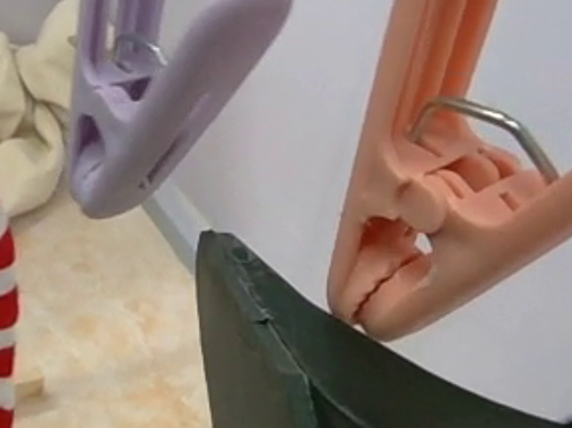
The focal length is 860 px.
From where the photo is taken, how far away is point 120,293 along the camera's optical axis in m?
0.729

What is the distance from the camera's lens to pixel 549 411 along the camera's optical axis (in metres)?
0.532

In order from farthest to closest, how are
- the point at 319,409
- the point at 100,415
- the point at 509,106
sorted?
the point at 100,415 > the point at 509,106 > the point at 319,409

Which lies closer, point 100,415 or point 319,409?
point 319,409

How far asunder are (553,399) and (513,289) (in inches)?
2.44

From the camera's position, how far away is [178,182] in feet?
2.765

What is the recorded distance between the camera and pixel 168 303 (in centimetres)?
73.1

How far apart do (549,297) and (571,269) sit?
0.075 ft

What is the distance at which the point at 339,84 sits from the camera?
627 mm

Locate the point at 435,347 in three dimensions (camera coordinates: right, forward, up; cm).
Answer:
(9.2, 59.7, -8.4)

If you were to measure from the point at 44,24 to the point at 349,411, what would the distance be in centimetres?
83.7

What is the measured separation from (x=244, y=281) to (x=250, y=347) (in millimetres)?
15

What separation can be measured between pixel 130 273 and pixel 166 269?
0.112 ft

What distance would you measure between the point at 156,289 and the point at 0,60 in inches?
10.98

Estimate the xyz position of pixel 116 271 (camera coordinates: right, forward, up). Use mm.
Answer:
(-149, 750, -51)

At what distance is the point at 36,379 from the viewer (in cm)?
63.1

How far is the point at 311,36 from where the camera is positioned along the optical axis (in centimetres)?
64.3

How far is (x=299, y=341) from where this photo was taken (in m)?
0.098

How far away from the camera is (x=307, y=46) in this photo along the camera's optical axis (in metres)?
0.648

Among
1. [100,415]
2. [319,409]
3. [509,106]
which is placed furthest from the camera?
[100,415]

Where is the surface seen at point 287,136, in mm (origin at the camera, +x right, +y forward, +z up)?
(-1, 687, 61)
